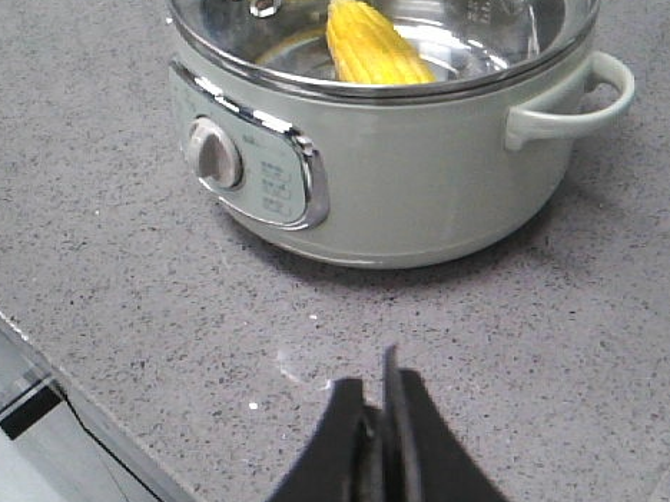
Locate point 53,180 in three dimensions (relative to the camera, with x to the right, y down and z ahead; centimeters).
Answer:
(-19.1, -4.8, 49.1)

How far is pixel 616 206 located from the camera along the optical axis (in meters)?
0.46

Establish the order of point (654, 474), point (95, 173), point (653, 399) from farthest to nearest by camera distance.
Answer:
point (95, 173) → point (653, 399) → point (654, 474)

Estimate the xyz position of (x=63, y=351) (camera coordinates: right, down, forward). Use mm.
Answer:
(-148, 55, 396)

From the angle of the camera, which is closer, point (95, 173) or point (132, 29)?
point (95, 173)

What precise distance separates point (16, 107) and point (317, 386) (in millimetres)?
341

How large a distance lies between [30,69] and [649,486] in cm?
53.4

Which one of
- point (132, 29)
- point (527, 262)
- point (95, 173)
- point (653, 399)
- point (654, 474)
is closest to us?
point (654, 474)

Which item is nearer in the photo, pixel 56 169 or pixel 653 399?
pixel 653 399

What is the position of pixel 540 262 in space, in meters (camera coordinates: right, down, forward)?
(0.126, 0.007, 0.427)

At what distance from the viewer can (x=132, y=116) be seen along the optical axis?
53.8 cm

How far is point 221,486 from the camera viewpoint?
0.34 metres

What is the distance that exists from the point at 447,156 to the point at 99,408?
0.718 ft

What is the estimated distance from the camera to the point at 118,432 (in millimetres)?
368

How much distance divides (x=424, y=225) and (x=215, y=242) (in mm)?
145

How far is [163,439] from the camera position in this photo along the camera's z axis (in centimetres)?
35.8

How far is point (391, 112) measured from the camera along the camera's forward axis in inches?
12.51

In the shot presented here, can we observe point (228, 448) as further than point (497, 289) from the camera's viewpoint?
No

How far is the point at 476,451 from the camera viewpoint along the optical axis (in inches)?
13.65

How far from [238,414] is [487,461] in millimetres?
127

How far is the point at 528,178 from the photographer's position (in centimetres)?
37.6

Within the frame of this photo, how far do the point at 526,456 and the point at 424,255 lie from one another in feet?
0.38

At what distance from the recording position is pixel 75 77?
0.57m
